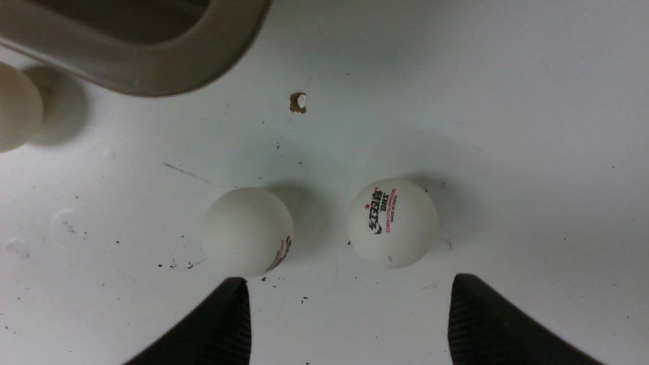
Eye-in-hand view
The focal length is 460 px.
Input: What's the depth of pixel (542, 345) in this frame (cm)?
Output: 8.1 cm.
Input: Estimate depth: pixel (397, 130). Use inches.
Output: 8.6 in.
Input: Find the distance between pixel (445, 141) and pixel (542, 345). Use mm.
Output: 149 mm.
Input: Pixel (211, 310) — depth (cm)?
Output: 9.6 cm.
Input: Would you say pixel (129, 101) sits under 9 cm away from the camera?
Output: No.
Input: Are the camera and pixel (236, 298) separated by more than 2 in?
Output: Yes.
